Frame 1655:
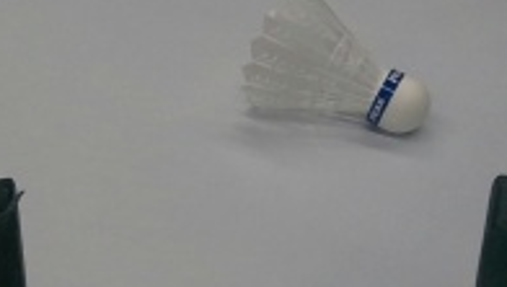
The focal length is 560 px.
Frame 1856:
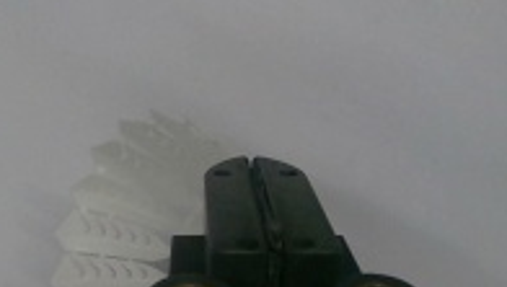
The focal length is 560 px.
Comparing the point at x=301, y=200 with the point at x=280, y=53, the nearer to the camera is the point at x=301, y=200.
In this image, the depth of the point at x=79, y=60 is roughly 191 millimetres.
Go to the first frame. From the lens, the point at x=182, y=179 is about 243 millimetres away.
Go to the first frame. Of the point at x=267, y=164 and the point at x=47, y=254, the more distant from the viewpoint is the point at x=267, y=164.
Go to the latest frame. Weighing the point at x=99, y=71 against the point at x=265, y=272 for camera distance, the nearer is the point at x=265, y=272.
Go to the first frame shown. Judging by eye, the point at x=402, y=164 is 247 millimetres from the camera.
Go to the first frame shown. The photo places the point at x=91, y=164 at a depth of 254 millimetres.
